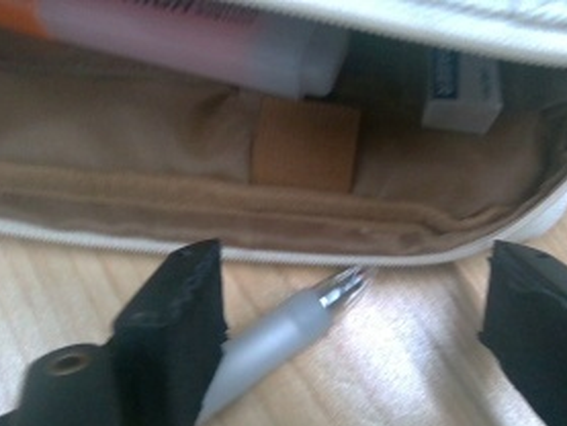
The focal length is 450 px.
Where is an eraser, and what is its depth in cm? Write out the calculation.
Position in the image: (461, 84)
Edge pixels: (431, 87), (499, 98)
Span in the image = sqrt((499 - 431)**2 + (98 - 87)**2) = 69 px
Actual span ~ 1.8 cm
Distance = focal length * actual span / span in the image = 450 * 1.8 / 69 = 11.7 cm
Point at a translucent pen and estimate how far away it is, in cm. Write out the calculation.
Position in the image: (279, 334)
Edge pixels: (257, 320), (286, 360)
Span in the image = sqrt((286 - 257)**2 + (360 - 320)**2) = 49 px
Actual span ~ 1.1 cm
Distance = focal length * actual span / span in the image = 450 * 1.1 / 49 = 10.1 cm
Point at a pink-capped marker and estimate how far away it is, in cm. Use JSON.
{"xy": [193, 41], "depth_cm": 11.0}
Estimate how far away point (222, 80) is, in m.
0.119
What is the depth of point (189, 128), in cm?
12.2
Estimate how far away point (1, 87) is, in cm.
12.7
